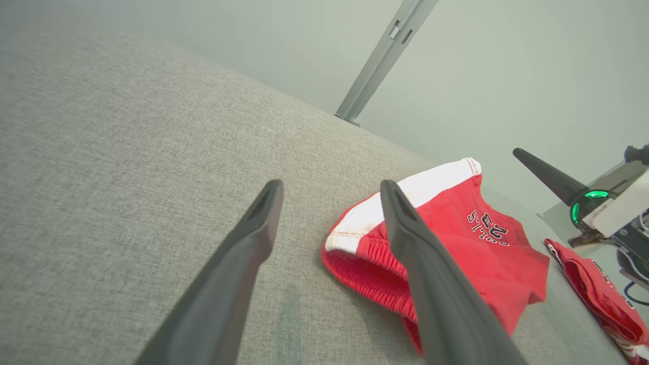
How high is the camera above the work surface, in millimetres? Around 146 mm.
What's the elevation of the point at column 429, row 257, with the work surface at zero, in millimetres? Around 102 mm.
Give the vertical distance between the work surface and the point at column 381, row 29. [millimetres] Around 87 mm.
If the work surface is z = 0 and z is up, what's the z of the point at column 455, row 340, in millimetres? Around 104 mm.
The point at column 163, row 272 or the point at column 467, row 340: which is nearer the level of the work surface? The point at column 163, row 272.
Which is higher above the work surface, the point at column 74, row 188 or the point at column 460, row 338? The point at column 460, row 338.
